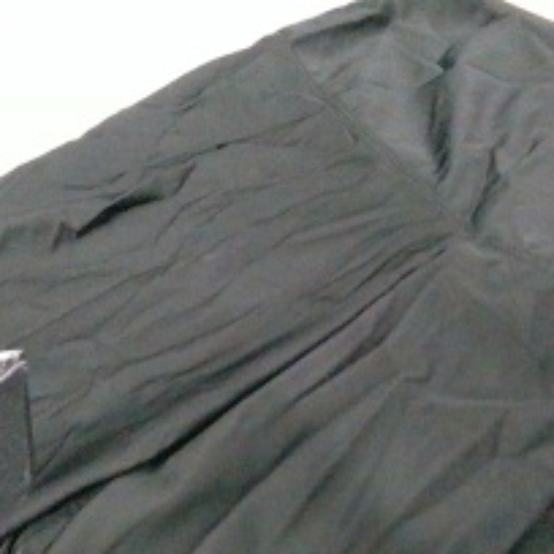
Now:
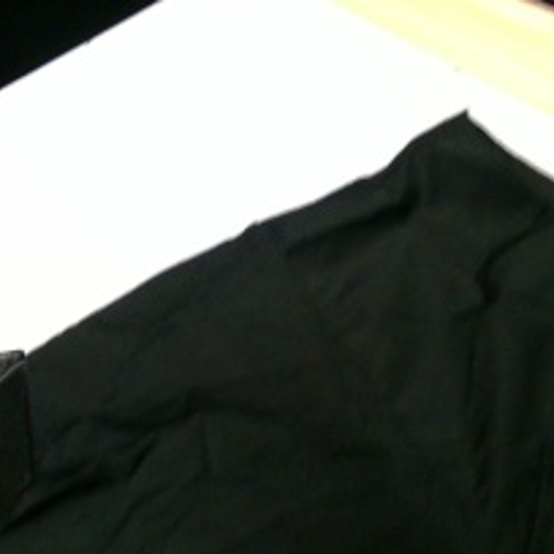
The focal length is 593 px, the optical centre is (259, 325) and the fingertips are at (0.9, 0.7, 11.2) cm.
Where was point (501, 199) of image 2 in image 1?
[457, 9]
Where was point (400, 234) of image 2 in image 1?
[382, 39]
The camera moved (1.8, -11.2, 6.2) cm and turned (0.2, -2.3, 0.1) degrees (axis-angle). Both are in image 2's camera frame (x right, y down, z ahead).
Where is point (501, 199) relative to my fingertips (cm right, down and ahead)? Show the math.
Same point in image 1: (457, 9)
Lens distortion: small
Without the rotation = (457, 9) rotated by (-0.2, 2.3, -0.1) degrees = (483, 7)
Shift in y = 7 - 199 = -192 px
Pixels from centre = 7 - 325 = -318 px
Depth = (focal length * move down - pixels from centre * move ahead) / shift = (593 * (-11.2) - (-318) * 6.2) / (-192) = (-6641.6 - (-1971.6)) / (-192) = -4670 / (-192) = 24.3 cm
Right of the camera = (x - centre x) * depth / focal length = (501 - 259) * 24.3 / 593 = 9.9 cm
Down from the camera = (y - centre y) * depth / focal length = (199 - 325) * 24.3 / 593 = -5.2 cm
Offset = (right, down, depth) - fingertips = (9.9, -5.2, 24.3) - (0.9, 0.7, 11.2) = (9.0, -5.9, 13.1) cm
Is that point where the fingertips would close? no
